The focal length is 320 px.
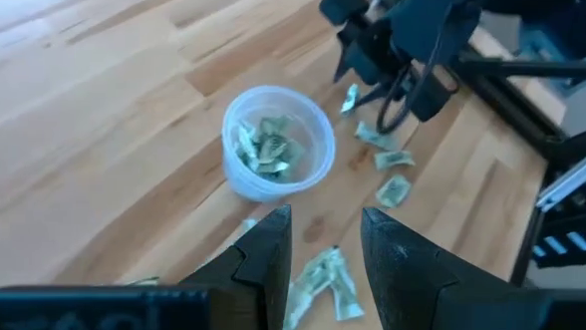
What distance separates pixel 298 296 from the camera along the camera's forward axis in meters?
0.324

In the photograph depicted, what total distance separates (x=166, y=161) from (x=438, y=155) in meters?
0.371

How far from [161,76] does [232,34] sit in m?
0.116

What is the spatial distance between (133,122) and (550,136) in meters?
0.670

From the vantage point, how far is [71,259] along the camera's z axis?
278mm

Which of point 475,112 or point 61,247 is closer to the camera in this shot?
point 61,247

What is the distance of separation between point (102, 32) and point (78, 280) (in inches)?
10.56

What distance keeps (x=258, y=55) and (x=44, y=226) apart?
0.993 feet

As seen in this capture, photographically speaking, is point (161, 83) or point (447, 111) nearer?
point (161, 83)

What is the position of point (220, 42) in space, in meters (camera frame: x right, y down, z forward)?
(-0.093, -0.158, 0.420)

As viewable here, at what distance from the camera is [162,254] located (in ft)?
0.993

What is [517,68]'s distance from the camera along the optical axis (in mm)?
510

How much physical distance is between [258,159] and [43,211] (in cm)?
19.3

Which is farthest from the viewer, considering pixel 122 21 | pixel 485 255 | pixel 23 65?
pixel 485 255

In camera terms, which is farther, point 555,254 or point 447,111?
point 555,254

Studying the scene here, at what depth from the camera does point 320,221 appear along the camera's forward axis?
1.210 feet

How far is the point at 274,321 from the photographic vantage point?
0.257ft

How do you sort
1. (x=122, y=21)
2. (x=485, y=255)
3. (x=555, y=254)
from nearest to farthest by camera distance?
(x=122, y=21)
(x=485, y=255)
(x=555, y=254)

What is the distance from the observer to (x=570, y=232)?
622mm

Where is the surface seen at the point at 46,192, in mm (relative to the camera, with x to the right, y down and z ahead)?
(-220, 25, 291)

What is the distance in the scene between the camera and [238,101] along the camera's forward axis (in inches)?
11.61

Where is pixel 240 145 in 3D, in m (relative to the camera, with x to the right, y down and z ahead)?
(-0.048, -0.018, 0.300)

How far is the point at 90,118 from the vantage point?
32.9 centimetres
